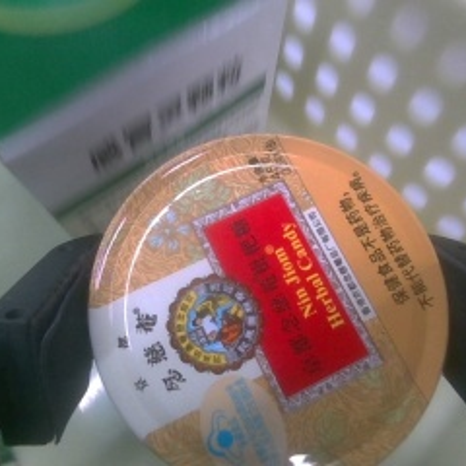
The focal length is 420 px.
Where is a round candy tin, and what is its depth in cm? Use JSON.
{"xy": [270, 309], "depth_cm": 7.0}
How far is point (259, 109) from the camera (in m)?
0.14
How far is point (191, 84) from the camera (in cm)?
10.1
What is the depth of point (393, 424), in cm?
6.9
